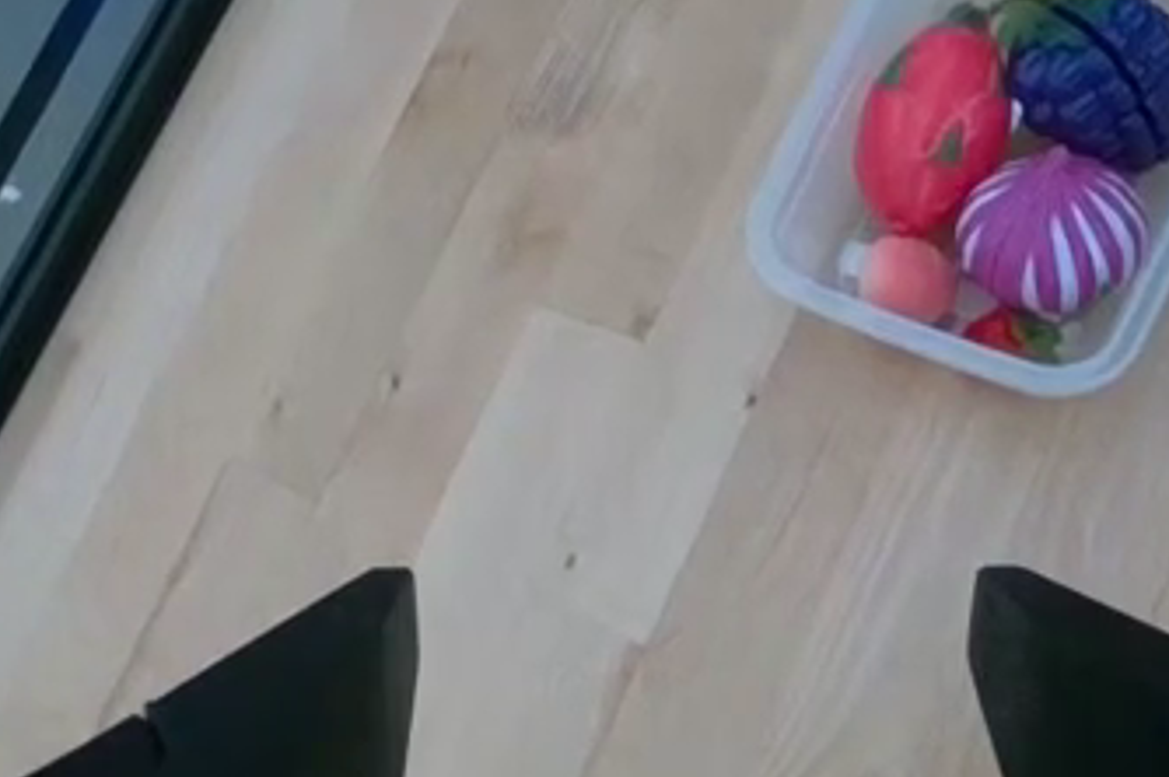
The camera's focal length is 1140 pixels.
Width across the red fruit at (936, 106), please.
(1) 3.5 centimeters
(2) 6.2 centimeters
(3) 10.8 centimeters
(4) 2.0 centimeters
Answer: (2)
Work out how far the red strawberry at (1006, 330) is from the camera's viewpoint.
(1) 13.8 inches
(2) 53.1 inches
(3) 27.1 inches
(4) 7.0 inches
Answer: (1)
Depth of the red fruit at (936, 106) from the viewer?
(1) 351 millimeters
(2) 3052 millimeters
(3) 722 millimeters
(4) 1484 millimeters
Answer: (1)
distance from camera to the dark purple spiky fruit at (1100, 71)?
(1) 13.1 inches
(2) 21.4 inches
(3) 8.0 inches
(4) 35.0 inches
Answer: (1)
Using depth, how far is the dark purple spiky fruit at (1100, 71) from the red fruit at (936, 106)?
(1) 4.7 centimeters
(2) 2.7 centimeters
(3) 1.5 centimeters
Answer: (1)
